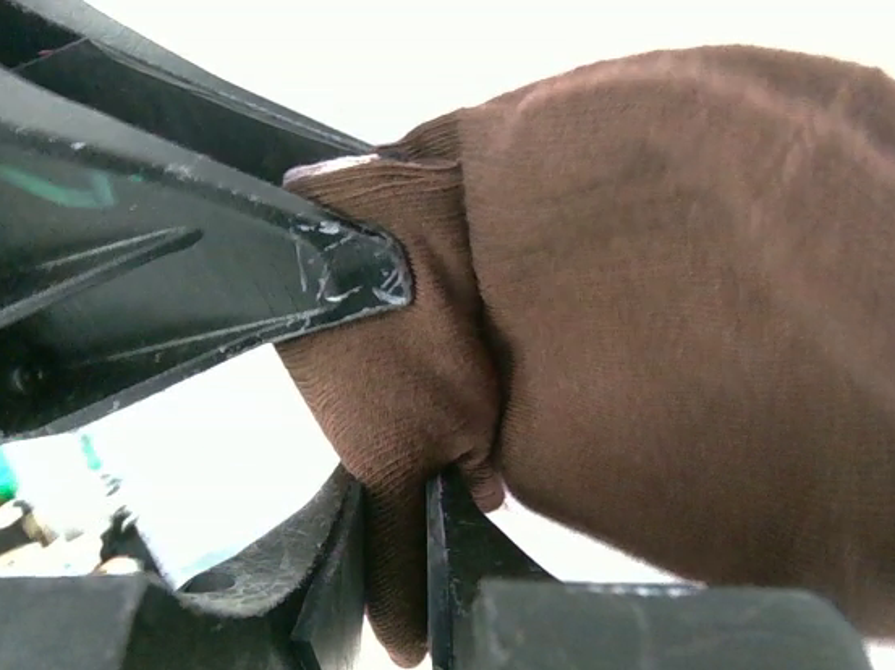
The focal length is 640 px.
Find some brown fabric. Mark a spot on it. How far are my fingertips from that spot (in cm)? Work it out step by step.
Where the fingertips would meet: pixel (401, 464), depth ≈ 14.9 cm
Brown fabric: pixel (664, 330), depth ≈ 9.8 cm
Forward = object depth - fingertip depth = 9.8 - 14.9 = -5.1 cm
Right of the fingertips ≈ 4.2 cm
Down from the fingertips ≈ -2.7 cm
Total distance = √(forward² + right² + down²) = √((-5.1)² + 4.2² + (-2.7)²) = 7.1 cm
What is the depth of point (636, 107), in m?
0.089
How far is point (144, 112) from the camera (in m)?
0.110
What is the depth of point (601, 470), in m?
0.115
